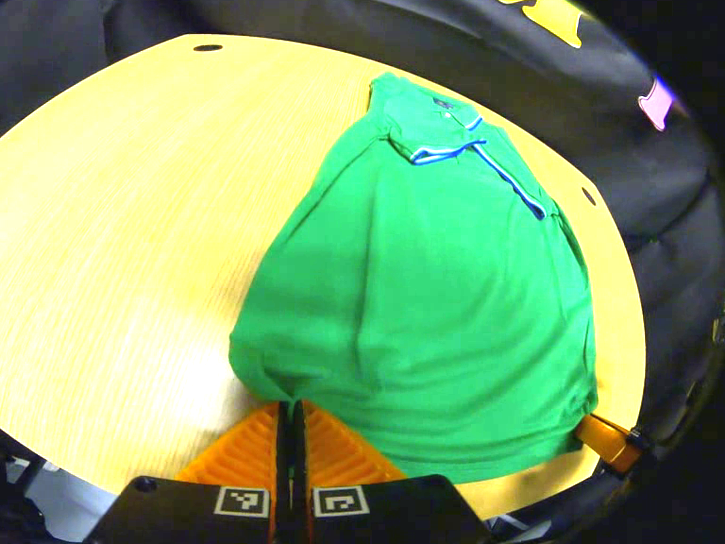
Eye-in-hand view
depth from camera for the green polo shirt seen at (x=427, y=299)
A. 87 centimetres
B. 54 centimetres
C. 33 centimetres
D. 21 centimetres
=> D.
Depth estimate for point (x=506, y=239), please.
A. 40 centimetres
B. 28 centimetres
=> B.
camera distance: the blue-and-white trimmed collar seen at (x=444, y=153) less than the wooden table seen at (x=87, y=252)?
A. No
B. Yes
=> A.
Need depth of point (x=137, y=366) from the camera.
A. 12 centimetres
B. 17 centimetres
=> A.
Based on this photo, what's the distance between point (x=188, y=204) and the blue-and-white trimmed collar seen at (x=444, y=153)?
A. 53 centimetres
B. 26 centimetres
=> B.
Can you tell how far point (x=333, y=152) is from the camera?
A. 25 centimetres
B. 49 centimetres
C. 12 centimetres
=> A.
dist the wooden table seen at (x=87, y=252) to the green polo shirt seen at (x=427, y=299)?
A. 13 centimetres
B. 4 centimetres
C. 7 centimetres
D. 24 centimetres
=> D.
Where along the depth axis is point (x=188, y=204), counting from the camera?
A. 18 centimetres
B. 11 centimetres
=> A.
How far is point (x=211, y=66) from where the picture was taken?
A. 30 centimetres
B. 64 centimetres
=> A.
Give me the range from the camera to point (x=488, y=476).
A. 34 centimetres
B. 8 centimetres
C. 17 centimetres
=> C.
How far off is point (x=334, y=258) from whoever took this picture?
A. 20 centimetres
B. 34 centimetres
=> A.
